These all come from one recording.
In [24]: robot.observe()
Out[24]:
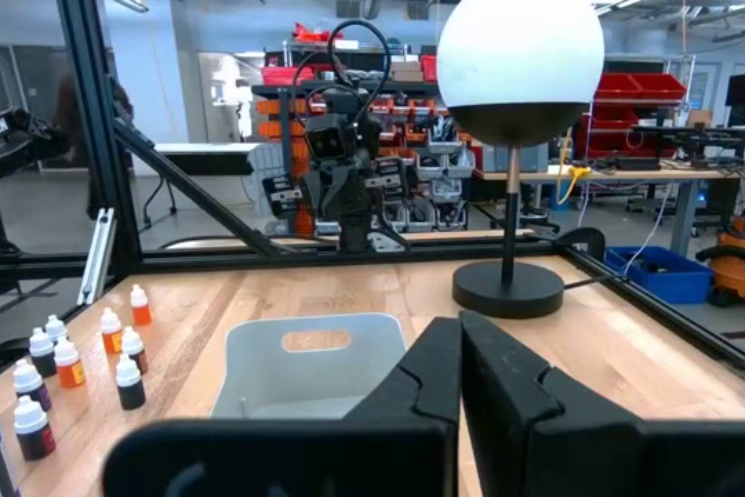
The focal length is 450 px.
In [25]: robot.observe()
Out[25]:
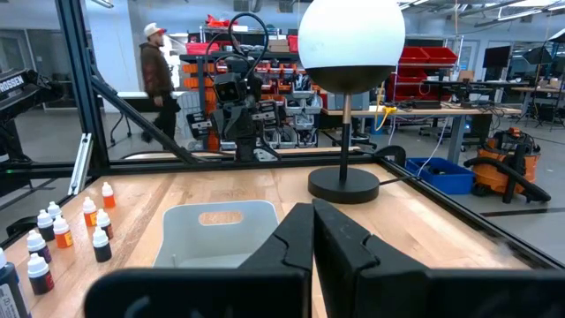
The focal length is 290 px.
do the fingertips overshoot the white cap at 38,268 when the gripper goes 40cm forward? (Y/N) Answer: Y
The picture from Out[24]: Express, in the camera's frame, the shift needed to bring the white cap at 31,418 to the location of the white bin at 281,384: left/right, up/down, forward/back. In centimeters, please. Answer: Right: 16.5cm, up: 0.7cm, forward: 6.3cm
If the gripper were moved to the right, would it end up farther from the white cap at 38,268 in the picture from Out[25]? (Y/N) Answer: Y
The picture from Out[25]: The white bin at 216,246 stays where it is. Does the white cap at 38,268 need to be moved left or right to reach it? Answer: Right
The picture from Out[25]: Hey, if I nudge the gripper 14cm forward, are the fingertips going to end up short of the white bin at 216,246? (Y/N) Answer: Y
